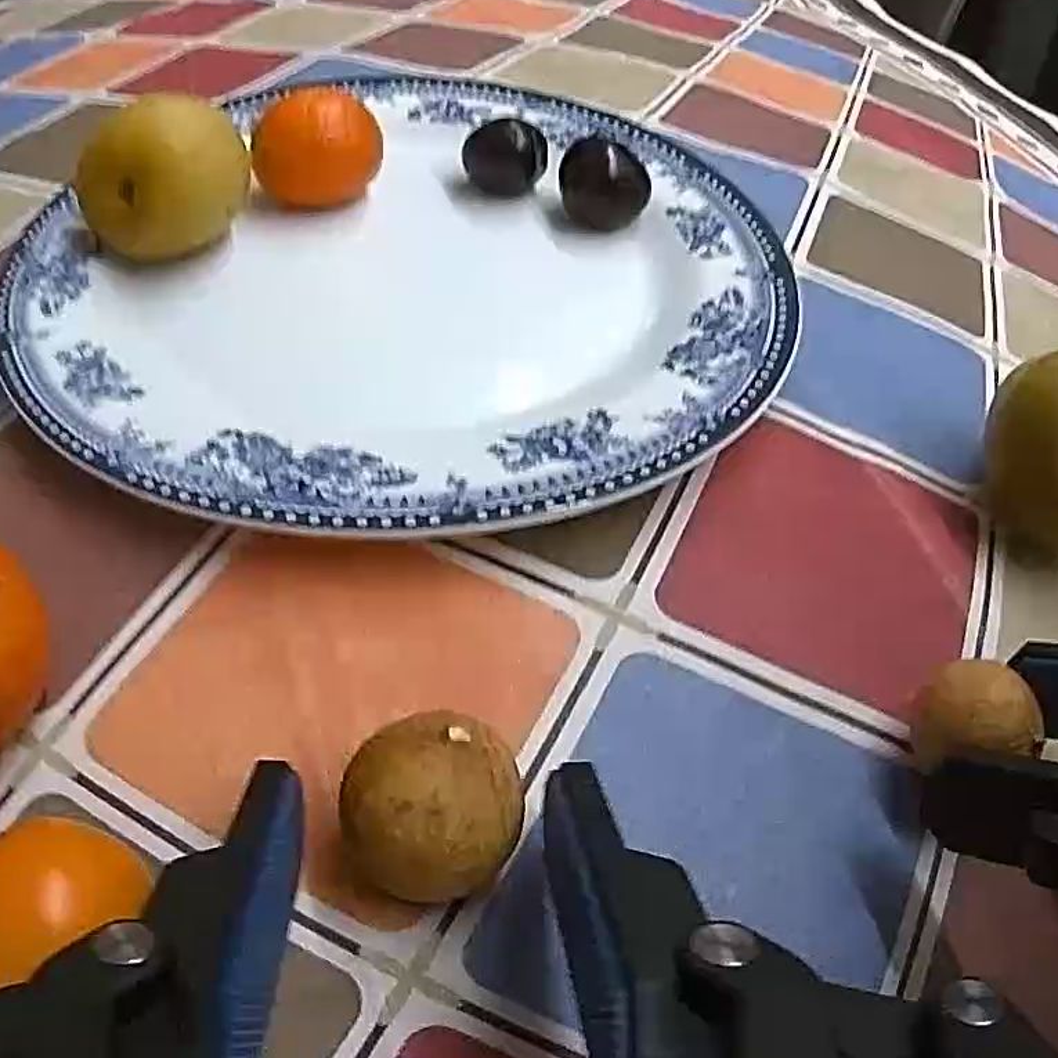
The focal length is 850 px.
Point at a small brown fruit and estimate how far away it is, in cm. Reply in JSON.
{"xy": [429, 808], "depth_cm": 11.1}
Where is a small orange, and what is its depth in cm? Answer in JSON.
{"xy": [316, 147], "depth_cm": 22.2}
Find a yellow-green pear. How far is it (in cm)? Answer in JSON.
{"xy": [163, 174], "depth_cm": 19.6}
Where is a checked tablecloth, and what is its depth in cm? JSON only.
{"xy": [336, 642], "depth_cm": 15.4}
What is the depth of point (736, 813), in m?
0.134
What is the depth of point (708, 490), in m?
0.178
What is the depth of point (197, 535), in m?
0.168
